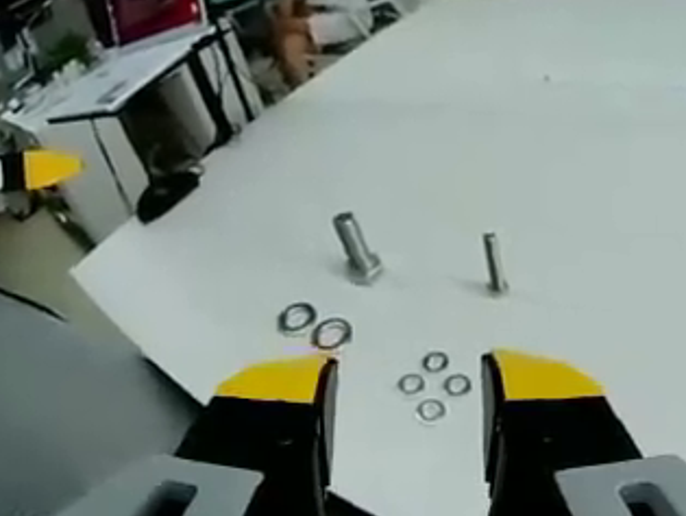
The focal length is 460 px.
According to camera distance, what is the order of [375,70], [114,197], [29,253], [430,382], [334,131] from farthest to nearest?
[29,253] → [114,197] → [375,70] → [334,131] → [430,382]

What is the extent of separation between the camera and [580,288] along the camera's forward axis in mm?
324

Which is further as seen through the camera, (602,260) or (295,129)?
(295,129)

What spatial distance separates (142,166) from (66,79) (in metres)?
1.281

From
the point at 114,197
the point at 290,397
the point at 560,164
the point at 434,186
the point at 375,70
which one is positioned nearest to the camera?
the point at 290,397

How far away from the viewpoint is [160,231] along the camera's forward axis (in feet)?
1.991

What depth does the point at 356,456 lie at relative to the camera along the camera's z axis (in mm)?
292

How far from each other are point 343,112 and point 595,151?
0.408 metres

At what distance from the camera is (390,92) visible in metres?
0.717

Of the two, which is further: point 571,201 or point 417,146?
point 417,146

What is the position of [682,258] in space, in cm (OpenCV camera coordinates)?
(26.8, 1.5, 29.8)

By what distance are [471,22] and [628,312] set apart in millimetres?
811

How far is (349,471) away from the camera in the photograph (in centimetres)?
28.6

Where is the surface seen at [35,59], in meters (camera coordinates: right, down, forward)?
(-2.948, -1.620, 3.319)

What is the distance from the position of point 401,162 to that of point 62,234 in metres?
2.626

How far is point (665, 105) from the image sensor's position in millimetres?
441

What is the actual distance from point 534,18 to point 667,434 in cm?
86.9

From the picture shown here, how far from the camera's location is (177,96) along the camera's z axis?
7.264 ft

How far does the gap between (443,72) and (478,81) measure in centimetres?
8.5

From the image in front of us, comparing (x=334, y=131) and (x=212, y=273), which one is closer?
(x=212, y=273)

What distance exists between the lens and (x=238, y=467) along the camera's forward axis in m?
0.074

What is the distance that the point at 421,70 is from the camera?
747 mm

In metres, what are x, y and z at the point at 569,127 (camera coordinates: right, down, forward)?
(0.266, -0.145, 0.479)
